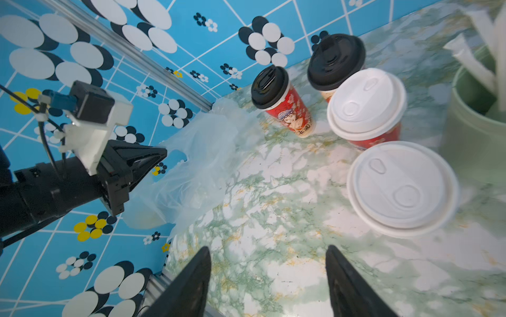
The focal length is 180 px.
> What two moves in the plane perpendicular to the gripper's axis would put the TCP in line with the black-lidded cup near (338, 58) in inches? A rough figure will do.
4 inches right, 4 inches up
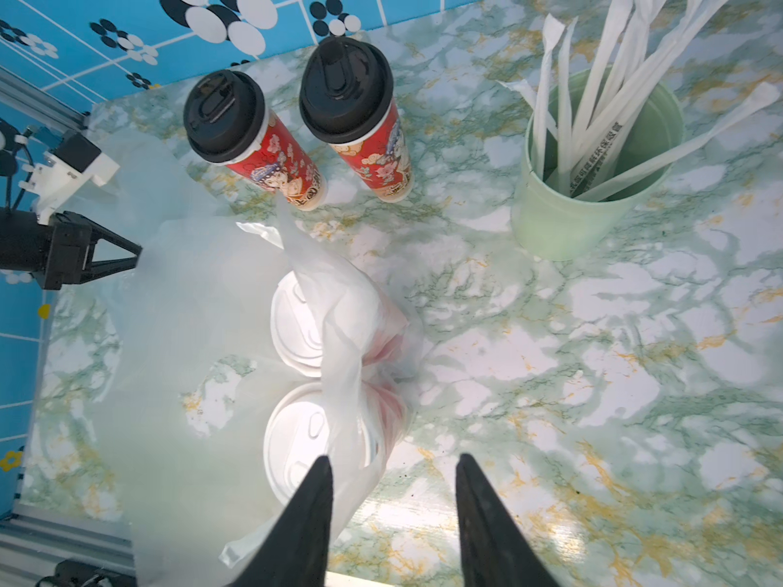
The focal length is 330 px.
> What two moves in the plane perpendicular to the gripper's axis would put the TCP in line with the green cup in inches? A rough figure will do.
6 inches right, 0 inches up
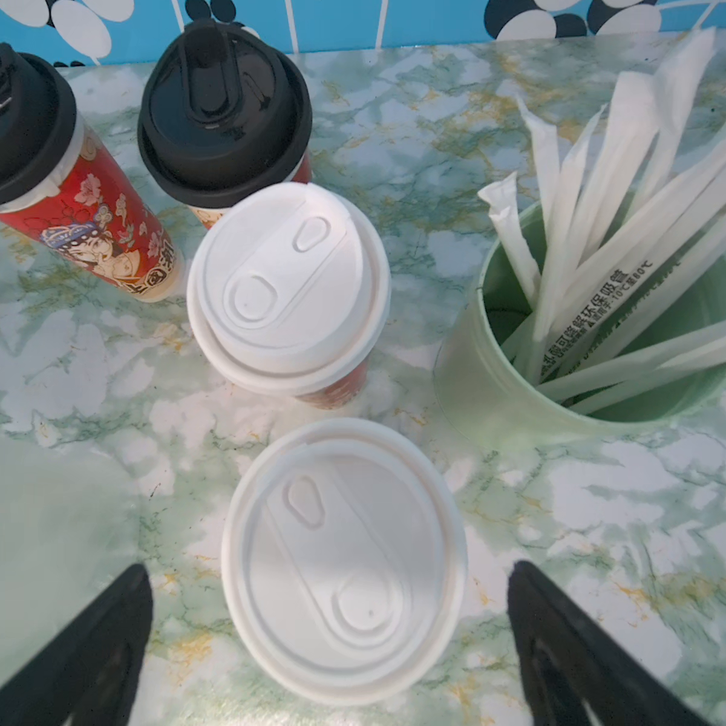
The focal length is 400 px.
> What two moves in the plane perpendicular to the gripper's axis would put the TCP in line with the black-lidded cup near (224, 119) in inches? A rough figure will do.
2 inches left, 4 inches up
